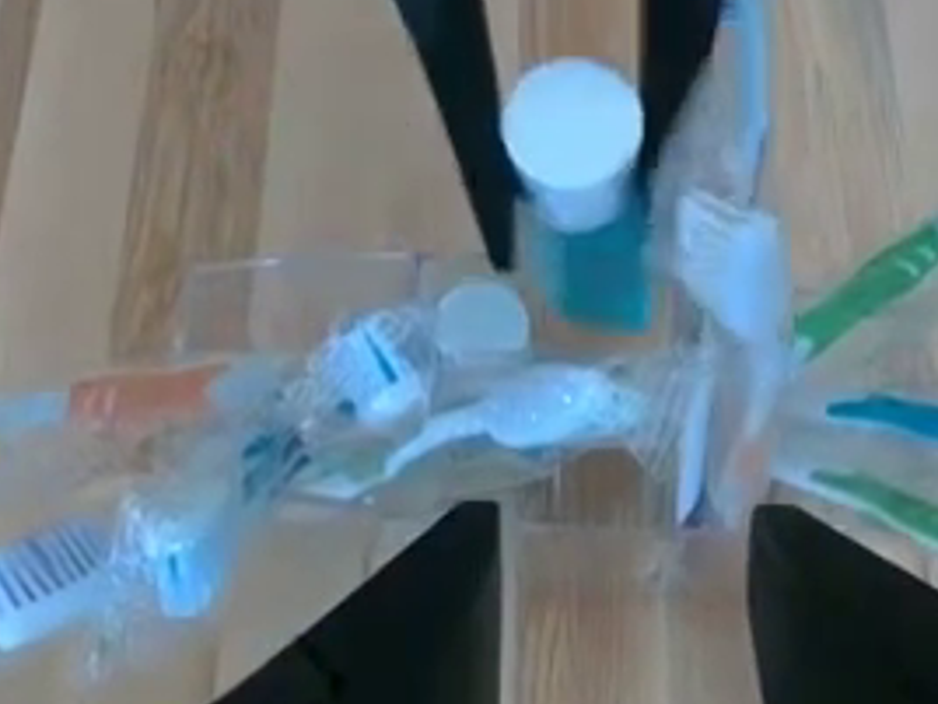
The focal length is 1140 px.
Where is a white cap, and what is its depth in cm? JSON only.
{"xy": [575, 106], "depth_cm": 17.6}
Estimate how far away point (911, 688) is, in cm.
7.0
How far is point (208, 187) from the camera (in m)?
0.385
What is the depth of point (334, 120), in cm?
39.3
